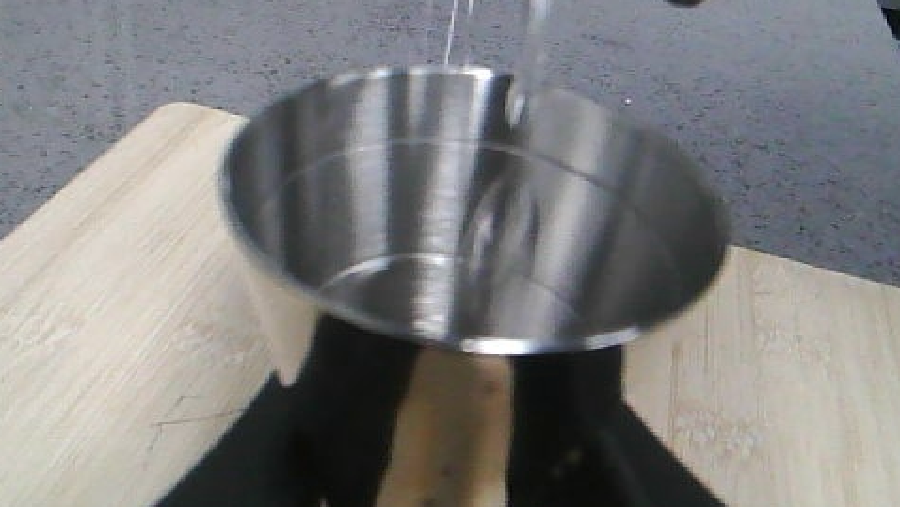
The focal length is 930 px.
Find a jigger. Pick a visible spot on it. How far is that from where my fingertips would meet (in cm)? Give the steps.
Where the fingertips would meet: pixel (436, 426), depth ≈ 11.6 cm
Jigger: pixel (458, 264), depth ≈ 11.7 cm
Ahead = object depth − fingertip depth = 11.7 − 11.6 = 0.1 cm
Right of the fingertips ≈ 0.3 cm
Down from the fingertips ≈ -2.0 cm
Straight-line distance = √(ahead² + right² + down²) = √(0.1² + 0.3² + (-2.0)²) = 2.0 cm
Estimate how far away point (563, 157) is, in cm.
10.9
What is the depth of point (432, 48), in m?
0.421
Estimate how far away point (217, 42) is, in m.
0.390
